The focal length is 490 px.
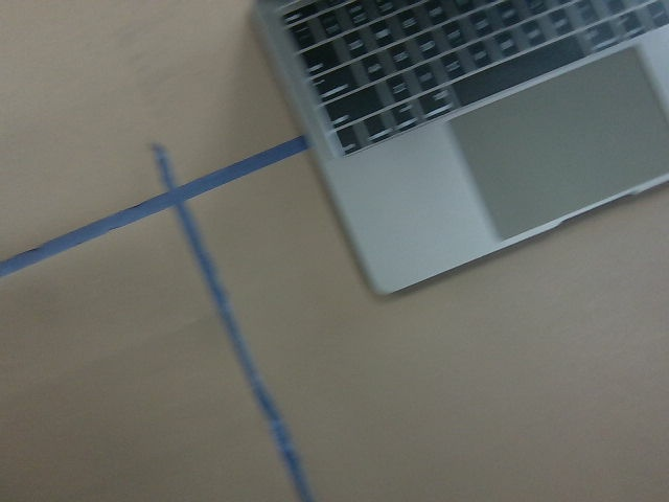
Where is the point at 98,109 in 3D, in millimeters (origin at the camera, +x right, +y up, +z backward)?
(-156, 96, -322)

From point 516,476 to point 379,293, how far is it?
0.144 m

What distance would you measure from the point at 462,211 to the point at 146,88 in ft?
0.730

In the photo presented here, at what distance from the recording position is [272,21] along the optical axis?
31.9cm

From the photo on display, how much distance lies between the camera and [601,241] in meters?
0.315

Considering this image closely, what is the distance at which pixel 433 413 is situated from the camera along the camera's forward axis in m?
0.309

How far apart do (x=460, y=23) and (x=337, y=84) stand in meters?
0.090

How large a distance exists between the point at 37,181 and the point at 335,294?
20.9cm

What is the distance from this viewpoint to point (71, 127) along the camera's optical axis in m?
0.321

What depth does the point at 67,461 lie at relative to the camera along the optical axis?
31.0 centimetres

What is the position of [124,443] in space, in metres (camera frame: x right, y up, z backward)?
(-0.134, -0.121, -0.310)

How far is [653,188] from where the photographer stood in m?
0.314

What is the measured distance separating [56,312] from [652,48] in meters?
0.428

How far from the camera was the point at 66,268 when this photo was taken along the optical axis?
1.037ft

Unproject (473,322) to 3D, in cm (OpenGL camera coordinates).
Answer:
(8.9, -4.4, -31.2)

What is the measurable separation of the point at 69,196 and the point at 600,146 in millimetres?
347

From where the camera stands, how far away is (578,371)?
12.18 inches

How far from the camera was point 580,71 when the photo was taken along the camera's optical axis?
1.038 feet
